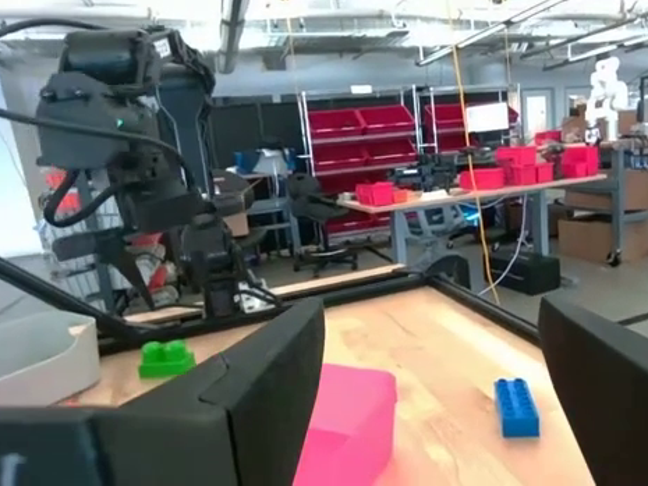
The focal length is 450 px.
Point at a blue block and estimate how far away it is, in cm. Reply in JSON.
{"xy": [520, 422], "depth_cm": 39.1}
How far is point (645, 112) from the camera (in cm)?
498.0
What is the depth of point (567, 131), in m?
3.550
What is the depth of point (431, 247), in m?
3.796
